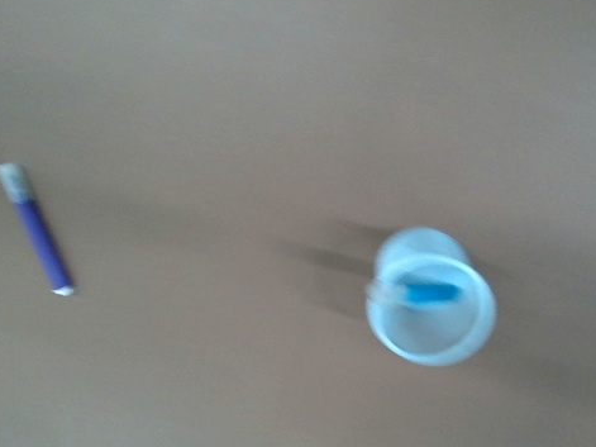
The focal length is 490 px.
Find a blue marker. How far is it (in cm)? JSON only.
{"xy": [12, 174], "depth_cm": 45.5}
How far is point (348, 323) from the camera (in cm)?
48.9
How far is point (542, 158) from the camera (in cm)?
41.5
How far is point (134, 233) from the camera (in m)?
0.473
